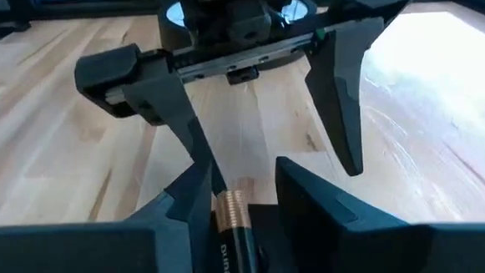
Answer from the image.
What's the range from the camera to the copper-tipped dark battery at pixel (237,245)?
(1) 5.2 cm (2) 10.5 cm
(2) 10.5 cm
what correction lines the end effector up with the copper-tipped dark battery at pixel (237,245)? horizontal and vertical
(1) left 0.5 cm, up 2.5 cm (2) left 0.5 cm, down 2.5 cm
(2) left 0.5 cm, down 2.5 cm
